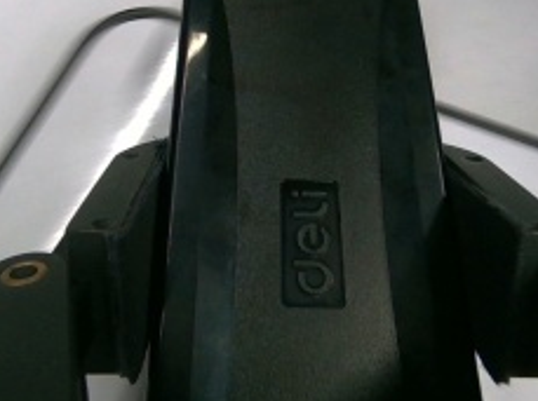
[INFO] the small label length: 1.9 centimetres.
[INFO] measured depth of the small label: 7.9 centimetres.
